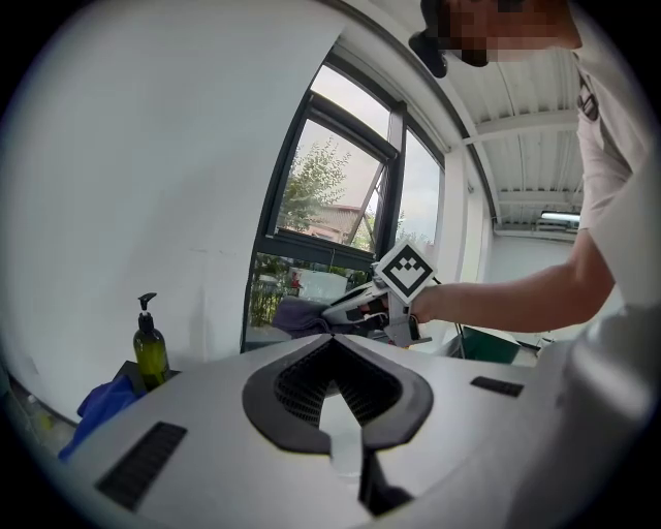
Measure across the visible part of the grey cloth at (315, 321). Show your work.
Real size ≈ 15.4 cm
Edge pixels: (275, 313), (361, 331)
Size in pixels = √((361 - 275)² + (331 - 313)²) = 88 px
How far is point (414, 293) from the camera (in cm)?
19.2
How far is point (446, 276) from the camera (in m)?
1.290
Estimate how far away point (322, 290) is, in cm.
94.9
